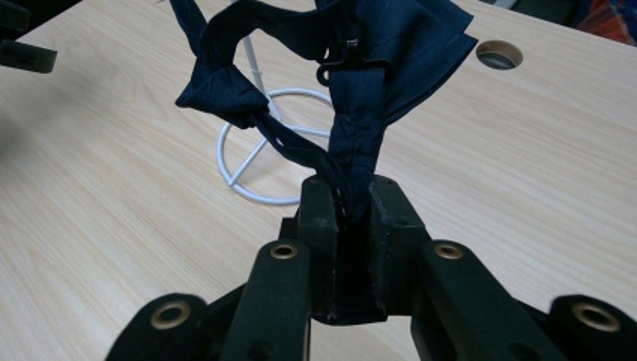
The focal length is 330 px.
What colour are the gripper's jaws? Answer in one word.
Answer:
Black
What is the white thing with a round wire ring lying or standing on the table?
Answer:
It looks like the base of a white wire stand.
please estimate depth for pixel (87, 51)
Give it in centimeters. Number only.
Answer:
42.7
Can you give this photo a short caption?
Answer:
Robot gripper holding dark fabric
For my depth test, please say which of pixel (220, 279) and the thin strap at (353, 83) is the farther object.
Answer:
pixel (220, 279)
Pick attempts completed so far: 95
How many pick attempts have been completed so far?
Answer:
95 pick attempts have been completed so far.
